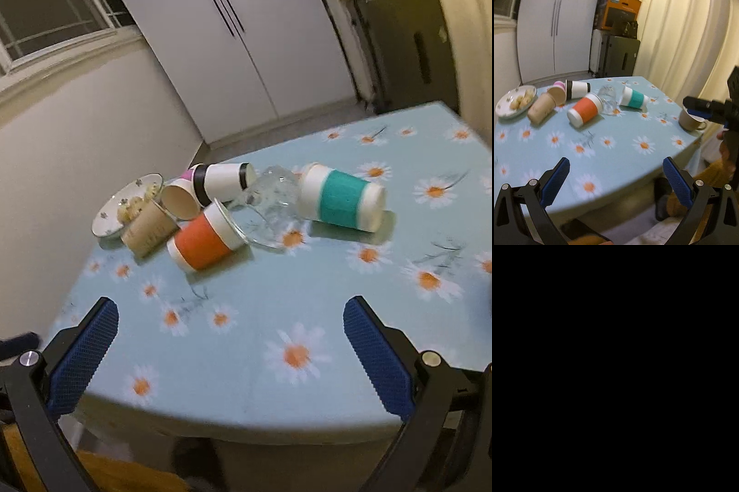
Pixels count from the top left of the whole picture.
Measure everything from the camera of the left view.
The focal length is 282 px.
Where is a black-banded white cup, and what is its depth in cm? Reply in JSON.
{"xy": [223, 180], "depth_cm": 44.1}
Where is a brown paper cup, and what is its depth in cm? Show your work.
Position in the image: (149, 228)
Endpoints: (136, 217), (161, 244)
Apparent span = √((161 - 136)² + (244 - 217)²) = 37 px
Actual span ≈ 6.2 cm
Depth = focal length · actual span / apparent span = 282 · 6.2 / 37 = 47.3 cm
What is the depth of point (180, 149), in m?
1.571
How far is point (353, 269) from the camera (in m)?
0.276
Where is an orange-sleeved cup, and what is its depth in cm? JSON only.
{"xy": [208, 242], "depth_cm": 35.4}
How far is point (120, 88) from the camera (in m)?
1.170
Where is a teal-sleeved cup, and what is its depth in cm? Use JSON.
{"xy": [341, 198], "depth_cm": 28.7}
